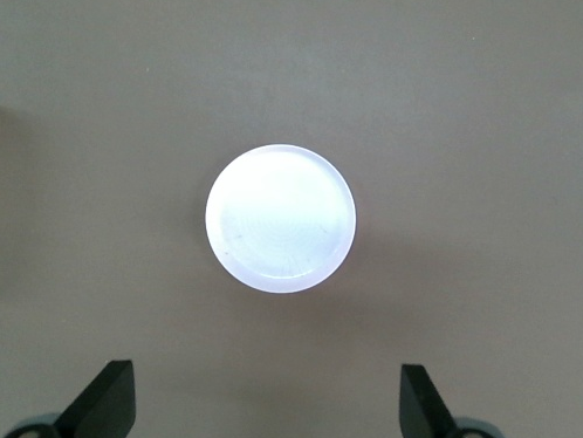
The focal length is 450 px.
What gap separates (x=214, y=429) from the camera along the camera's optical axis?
62.8cm

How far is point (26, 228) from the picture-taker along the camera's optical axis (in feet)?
1.961

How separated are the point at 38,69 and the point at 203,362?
1.414ft

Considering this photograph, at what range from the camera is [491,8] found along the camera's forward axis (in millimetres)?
529

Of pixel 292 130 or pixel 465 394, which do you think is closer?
pixel 292 130

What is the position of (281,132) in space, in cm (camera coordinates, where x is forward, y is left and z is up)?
(56.3, 1.2, 10.7)

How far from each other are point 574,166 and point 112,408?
1.947 ft

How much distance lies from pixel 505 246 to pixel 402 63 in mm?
265

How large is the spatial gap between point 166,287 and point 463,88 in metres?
0.453

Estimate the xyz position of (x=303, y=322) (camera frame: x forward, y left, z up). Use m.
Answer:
(0.599, -0.016, -0.136)

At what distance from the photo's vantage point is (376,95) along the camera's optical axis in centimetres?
55.1

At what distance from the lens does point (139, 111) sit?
0.568 meters

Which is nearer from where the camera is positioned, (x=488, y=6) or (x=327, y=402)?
(x=488, y=6)

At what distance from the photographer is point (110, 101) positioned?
567 millimetres

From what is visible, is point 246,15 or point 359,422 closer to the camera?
point 246,15

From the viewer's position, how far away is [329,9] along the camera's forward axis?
1.766 ft

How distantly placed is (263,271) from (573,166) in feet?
1.343

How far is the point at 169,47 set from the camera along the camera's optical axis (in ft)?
1.817

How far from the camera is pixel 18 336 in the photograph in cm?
62.1

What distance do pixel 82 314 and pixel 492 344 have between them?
0.546 m

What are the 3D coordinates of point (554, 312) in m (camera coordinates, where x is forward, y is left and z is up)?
(0.581, -0.342, -0.121)
